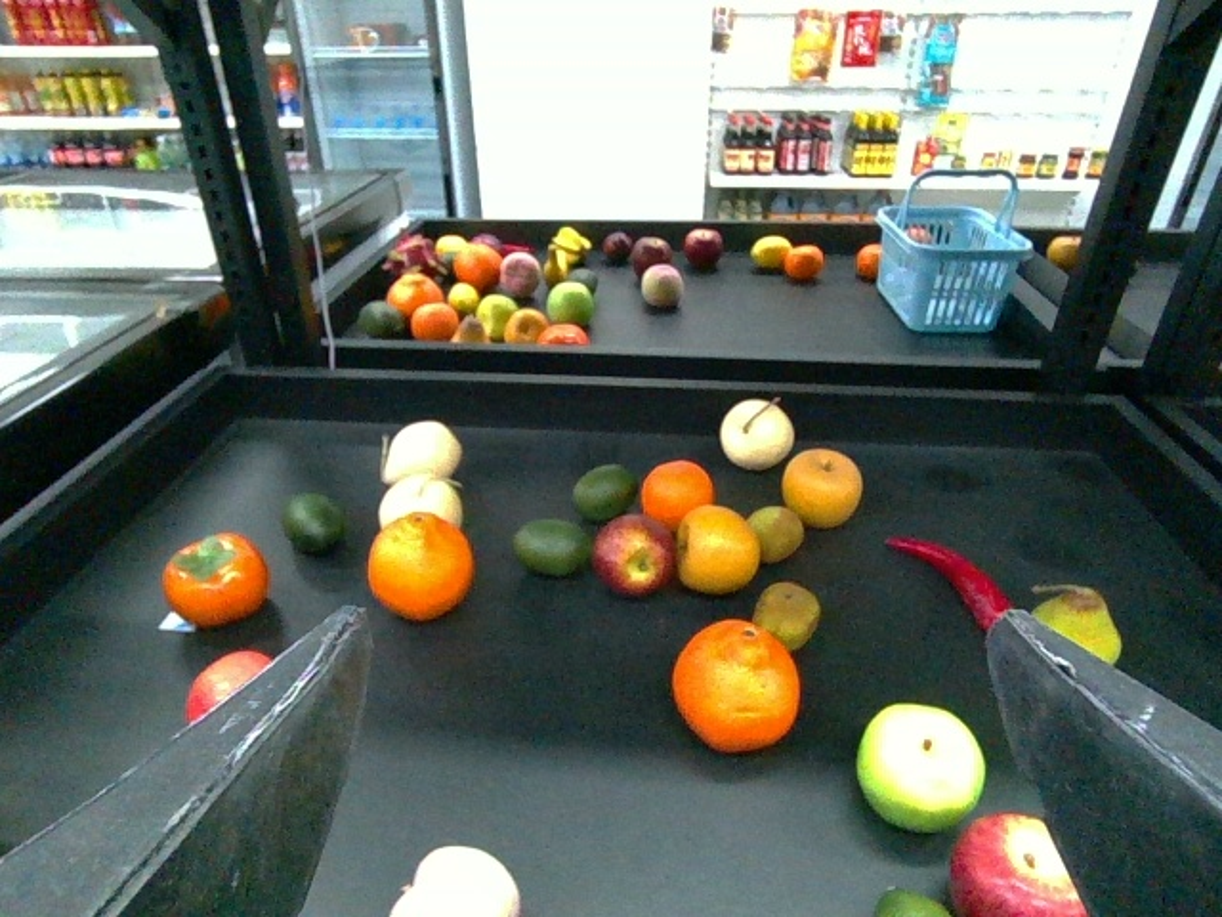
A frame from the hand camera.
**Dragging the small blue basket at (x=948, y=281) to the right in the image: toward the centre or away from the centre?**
away from the centre

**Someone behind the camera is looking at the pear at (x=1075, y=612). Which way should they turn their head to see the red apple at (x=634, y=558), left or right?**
left

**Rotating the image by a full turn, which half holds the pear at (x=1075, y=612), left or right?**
right

